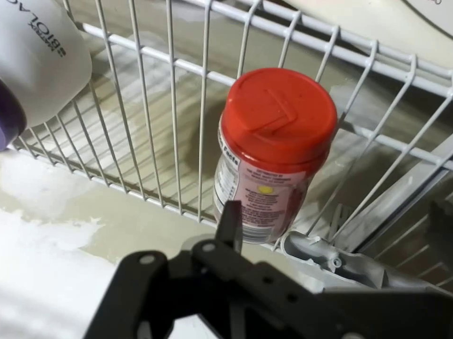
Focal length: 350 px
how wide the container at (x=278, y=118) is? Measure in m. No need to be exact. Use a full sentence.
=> The container at (x=278, y=118) measures 0.06 m across.
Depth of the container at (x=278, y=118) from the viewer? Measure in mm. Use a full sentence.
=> From the viewpoint of this photo, the container at (x=278, y=118) is 189 mm away.
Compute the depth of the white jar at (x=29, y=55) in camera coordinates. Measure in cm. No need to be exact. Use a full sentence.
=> Along the camera's viewing axis, the white jar at (x=29, y=55) is 21 cm out.
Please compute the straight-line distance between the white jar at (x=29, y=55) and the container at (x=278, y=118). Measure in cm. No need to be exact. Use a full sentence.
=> Going straight from the white jar at (x=29, y=55) to the container at (x=278, y=118) covers 16 cm.
